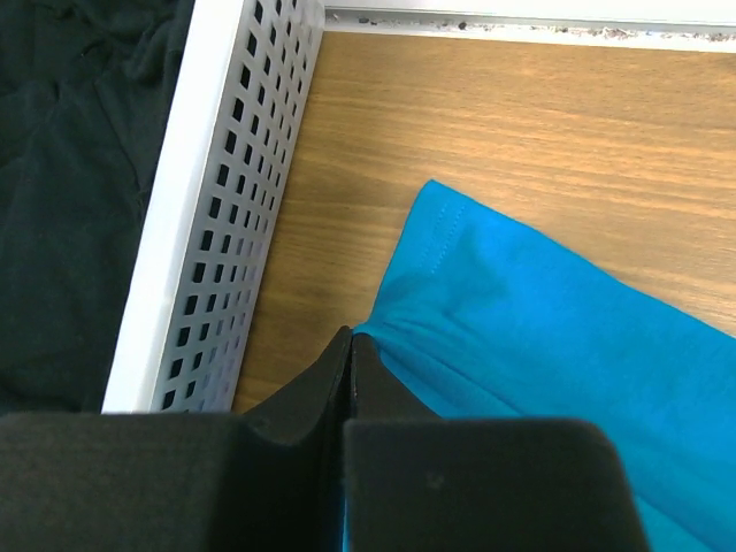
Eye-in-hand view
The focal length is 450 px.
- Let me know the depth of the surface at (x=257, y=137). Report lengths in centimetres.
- 15.8 centimeters
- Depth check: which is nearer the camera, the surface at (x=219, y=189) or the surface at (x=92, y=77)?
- the surface at (x=219, y=189)
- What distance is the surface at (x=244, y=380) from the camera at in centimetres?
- 22.0 centimeters
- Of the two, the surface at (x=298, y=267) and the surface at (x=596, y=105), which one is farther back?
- the surface at (x=298, y=267)
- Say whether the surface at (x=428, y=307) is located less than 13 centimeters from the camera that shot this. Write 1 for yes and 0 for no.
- 0
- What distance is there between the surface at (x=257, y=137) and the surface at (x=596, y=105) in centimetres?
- 13.0 centimeters
